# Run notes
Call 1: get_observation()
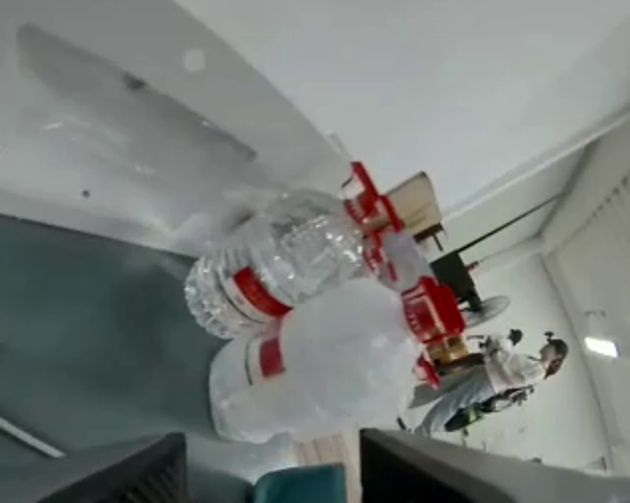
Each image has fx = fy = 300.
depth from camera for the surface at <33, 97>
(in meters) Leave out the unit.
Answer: 0.311
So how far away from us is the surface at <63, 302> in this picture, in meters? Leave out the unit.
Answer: 0.455
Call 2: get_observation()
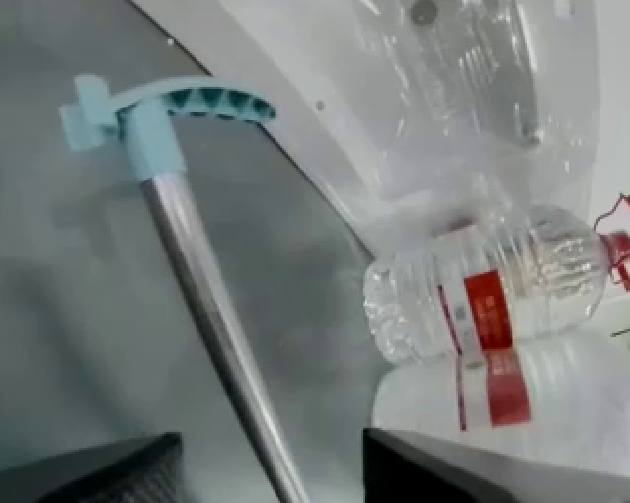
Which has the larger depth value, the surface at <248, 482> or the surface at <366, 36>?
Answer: surface at <366, 36>
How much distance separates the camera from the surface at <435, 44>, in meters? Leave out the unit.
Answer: 0.369
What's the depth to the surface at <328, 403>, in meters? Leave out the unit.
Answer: 0.370
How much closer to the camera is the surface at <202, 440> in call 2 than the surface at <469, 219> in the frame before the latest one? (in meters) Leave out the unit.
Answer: 2.401
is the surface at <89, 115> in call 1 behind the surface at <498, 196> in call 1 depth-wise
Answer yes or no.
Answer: no
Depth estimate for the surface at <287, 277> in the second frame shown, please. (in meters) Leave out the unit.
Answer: 0.392
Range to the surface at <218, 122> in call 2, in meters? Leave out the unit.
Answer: 0.386
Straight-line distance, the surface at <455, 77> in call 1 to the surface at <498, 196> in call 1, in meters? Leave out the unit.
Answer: 1.877
